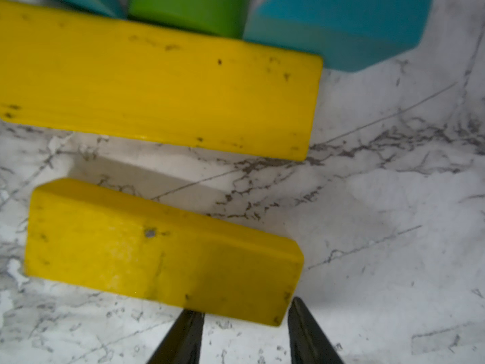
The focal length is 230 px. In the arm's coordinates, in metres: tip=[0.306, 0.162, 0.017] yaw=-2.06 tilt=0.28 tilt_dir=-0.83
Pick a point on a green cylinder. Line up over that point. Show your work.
Green cylinder: pixel (211, 11)
Spot straight below the gripper: (247, 304)
Offset right in the image ≈ -0.011 m
Offset up in the image ≈ 0.099 m
Image right, in the arm's axes = (cos(yaw), sin(yaw)) = (cos(-2.06), sin(-2.06)) = (-0.470, -0.883)
Image up, in the arm's axes = (-sin(yaw), cos(yaw)) = (0.883, -0.470)
Move = offset right * image right + offset up * image up = -0.011 * (-0.470, -0.883) + 0.099 * (0.883, -0.470) = (0.093, -0.037) m
Goal = tip + move = (0.306, 0.162) + (0.093, -0.037) = (0.399, 0.125) m
Length of the move = sqrt(0.093^2 + (-0.037)^2) = 0.100 m
Already lined up (within 0.02 m)? 0.100 >= 0.02, so no
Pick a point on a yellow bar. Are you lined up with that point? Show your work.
Yellow bar: pixel (89, 73)
Spot straight below the gripper: (247, 304)
Offset right in the image ≈ -0.045 m
Offset up in the image ≈ 0.085 m
Image right, in the arm's axes = (cos(yaw), sin(yaw)) = (cos(-2.06), sin(-2.06)) = (-0.470, -0.883)
Image up, in the arm's axes = (-sin(yaw), cos(yaw)) = (0.883, -0.470)
Move = offset right * image right + offset up * image up = -0.045 * (-0.470, -0.883) + 0.085 * (0.883, -0.470) = (0.096, 0.000) m
Goal = tip + move = (0.306, 0.162) + (0.096, 0.000) = (0.402, 0.162) m
Length of the move = sqrt(0.096^2 + 0.000^2) = 0.096 m
Lined up (within 0.02 m)? 0.096 >= 0.02, so no
